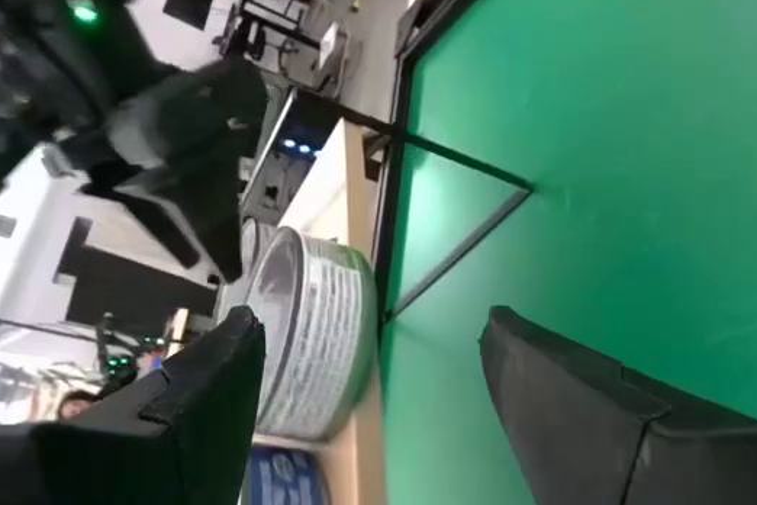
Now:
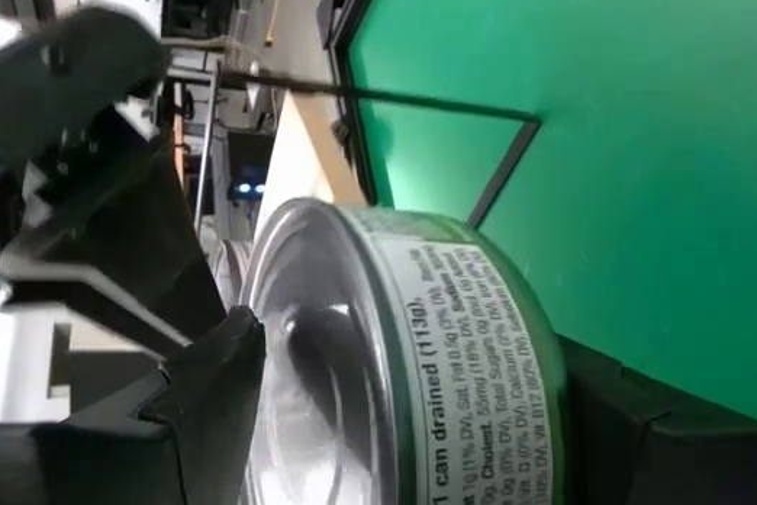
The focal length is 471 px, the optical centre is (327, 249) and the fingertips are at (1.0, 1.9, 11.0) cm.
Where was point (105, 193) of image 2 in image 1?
[197, 164]
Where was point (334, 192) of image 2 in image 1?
[348, 204]
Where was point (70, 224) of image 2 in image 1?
[171, 177]
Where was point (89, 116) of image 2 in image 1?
[215, 131]
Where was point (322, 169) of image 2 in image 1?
[346, 183]
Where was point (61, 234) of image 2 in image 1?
[165, 182]
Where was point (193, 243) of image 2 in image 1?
[234, 205]
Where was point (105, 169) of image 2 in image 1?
[204, 150]
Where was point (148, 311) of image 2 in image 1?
[195, 237]
